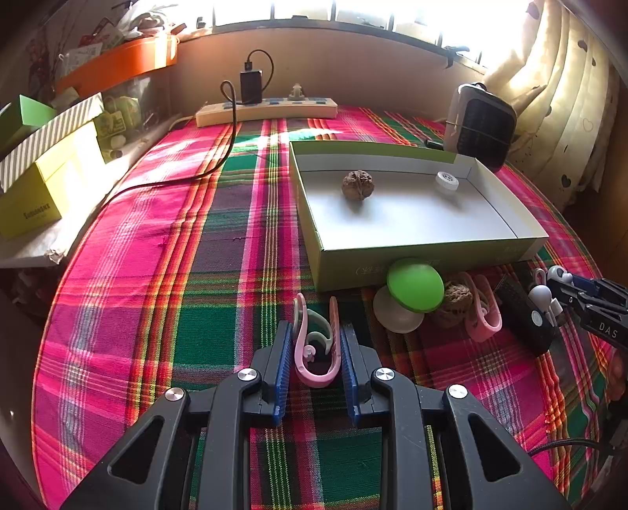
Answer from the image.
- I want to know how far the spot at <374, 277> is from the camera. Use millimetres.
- 142 mm
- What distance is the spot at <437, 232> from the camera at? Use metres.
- 0.189 m
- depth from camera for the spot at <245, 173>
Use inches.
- 9.1 in
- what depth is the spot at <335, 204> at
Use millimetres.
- 199 mm
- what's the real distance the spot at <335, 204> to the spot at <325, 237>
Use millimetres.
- 42 mm
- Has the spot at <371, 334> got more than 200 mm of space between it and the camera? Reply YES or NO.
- NO
